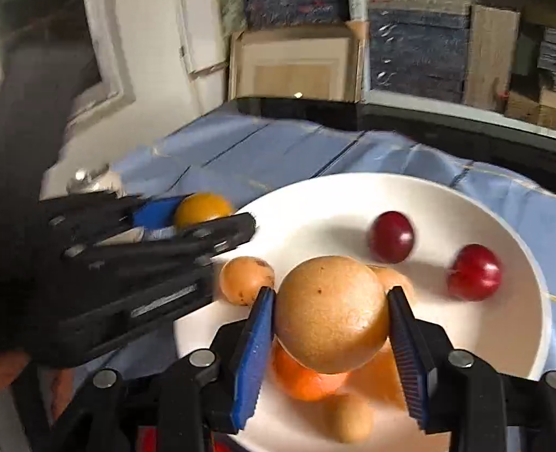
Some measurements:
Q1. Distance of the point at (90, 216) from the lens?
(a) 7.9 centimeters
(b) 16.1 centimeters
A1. b

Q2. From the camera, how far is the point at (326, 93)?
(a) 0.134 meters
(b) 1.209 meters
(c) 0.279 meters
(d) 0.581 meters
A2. b

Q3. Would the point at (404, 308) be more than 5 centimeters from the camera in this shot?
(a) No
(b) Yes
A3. b

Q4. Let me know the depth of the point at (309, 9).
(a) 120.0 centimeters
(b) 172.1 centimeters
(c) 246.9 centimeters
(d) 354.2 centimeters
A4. a

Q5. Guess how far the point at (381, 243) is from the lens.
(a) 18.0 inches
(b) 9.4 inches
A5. b

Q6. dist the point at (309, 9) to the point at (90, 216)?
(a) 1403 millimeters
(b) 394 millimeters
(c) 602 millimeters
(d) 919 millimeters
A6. a

